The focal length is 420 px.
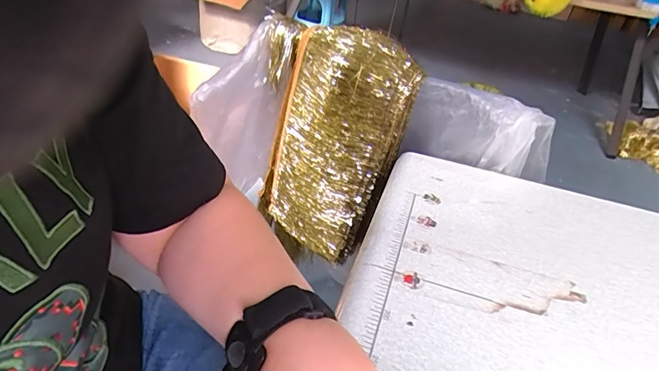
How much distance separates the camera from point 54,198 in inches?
8.70

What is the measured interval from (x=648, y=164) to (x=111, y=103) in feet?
8.663

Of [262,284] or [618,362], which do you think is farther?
[618,362]

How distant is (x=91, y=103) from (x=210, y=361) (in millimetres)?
312

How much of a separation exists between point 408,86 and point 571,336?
0.360 metres

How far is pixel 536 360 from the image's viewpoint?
37.4cm

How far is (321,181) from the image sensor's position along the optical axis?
0.708m

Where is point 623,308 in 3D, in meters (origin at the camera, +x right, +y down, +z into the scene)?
(0.300, 0.125, 0.432)

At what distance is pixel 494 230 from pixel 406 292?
0.162 m

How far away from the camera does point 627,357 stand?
385 millimetres

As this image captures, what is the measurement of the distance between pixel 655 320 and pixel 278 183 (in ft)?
1.846

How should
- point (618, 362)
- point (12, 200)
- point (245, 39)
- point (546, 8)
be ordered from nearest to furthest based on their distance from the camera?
point (12, 200) < point (618, 362) < point (546, 8) < point (245, 39)

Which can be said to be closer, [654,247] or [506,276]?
[506,276]

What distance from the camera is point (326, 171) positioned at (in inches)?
27.23

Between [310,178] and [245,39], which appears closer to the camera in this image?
[310,178]

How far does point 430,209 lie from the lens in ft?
1.748

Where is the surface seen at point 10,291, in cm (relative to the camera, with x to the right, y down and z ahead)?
(-15.7, 5.2, 20.5)

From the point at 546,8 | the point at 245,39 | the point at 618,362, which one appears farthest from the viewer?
the point at 245,39

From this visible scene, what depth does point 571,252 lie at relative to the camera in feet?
1.617

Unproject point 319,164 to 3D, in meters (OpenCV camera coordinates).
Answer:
(-0.017, -0.035, 0.697)

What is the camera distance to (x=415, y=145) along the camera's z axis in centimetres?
64.9

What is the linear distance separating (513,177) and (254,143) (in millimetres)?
518

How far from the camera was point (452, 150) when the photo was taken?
0.624 metres
